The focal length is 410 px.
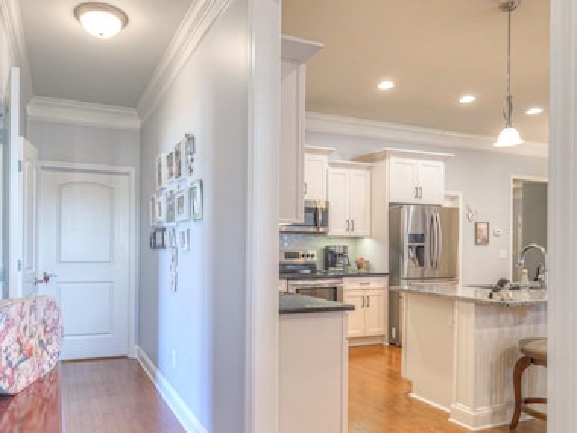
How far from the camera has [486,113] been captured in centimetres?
557

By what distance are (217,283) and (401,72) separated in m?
2.88

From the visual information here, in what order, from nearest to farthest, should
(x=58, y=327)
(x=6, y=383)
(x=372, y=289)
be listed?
(x=6, y=383) < (x=58, y=327) < (x=372, y=289)

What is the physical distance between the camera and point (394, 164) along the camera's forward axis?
18.4 feet

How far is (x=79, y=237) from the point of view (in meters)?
4.09

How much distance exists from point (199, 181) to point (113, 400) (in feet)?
6.33

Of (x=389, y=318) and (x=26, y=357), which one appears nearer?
(x=26, y=357)

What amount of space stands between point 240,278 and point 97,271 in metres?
2.83

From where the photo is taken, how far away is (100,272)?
4175 mm

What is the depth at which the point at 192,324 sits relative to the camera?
269 centimetres

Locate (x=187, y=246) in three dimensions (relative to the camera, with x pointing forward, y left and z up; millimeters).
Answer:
(2837, 729, -220)

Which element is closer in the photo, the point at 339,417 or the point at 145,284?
the point at 339,417

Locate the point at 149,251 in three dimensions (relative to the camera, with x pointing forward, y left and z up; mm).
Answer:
(3949, 1410, -356)

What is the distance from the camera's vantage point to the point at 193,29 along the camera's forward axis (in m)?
2.72

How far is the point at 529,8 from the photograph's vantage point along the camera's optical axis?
126 inches

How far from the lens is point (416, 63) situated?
398 cm

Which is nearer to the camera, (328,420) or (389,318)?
(328,420)

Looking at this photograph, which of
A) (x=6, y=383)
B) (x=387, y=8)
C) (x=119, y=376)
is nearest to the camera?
(x=6, y=383)

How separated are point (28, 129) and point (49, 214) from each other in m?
0.87

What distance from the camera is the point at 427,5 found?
3.05 metres

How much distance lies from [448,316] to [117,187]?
3429mm

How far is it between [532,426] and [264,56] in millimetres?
3124

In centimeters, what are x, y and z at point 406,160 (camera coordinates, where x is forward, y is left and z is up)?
(572, -144, 69)
